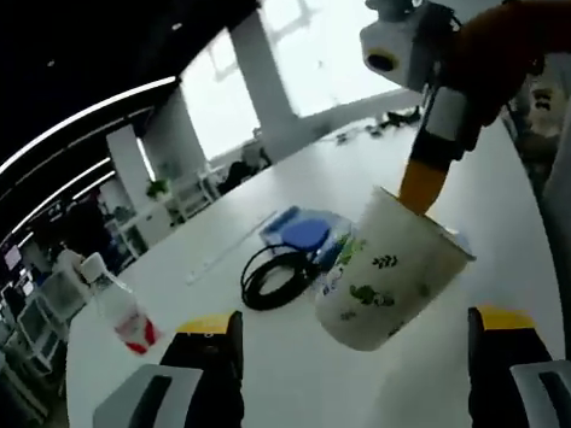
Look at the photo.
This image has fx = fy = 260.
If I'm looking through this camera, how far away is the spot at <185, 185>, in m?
3.29 metres.
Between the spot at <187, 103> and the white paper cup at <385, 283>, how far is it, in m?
4.96 metres.
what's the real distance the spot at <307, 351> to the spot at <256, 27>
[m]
3.42 metres.
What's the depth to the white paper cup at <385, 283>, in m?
0.11 metres.
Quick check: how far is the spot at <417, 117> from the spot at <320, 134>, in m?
1.85 metres.
